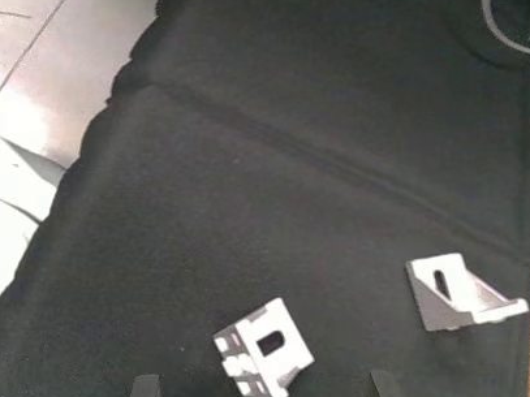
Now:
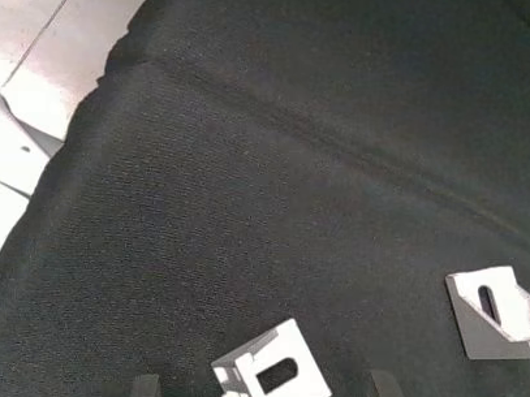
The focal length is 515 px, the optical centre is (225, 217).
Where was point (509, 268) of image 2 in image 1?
[458, 255]
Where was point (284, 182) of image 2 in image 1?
[269, 186]
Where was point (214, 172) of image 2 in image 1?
[210, 178]
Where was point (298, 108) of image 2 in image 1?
[279, 123]
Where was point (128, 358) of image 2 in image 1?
[143, 333]
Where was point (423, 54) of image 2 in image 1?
[383, 76]
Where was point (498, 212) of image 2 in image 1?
[448, 209]
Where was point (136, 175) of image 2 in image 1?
[144, 180]
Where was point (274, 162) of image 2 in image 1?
[259, 168]
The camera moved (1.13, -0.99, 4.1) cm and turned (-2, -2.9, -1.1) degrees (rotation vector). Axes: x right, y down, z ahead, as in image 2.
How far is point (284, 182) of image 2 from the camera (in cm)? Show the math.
Match in image 1: (269, 186)
Lens distortion: small
Corrected for the turn = (269, 186) rotated by (2, 2.9, 1.1) degrees = (296, 169)
Disparity in y = 169 − 182 = -13 px
Pixels from centre = 169 − 217 = -48 px
Depth = (focal length × move down − pixels from centre × move ahead) / disparity = (515 × (-0.99) − (-48) × 4.1) / (-13) = (-509.85 − (-196.8)) / (-13) = -313.05 / (-13) = 24.1 cm
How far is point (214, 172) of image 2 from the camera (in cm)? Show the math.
Match in image 1: (210, 178)
Lens distortion: small
Corrected for the turn = (210, 178) rotated by (2, 2.9, 1.1) degrees = (237, 160)
Disparity in x = 237 − 214 = 23 px
Pixels from centre = 237 − 225 = 12 px
Depth = (focal length × move right − pixels from centre × move ahead) / disparity = (515 × 1.13 − 12 × 4.1) / 23 = (581.95 − 49.2) / 23 = 532.75 / 23 = 23.2 cm
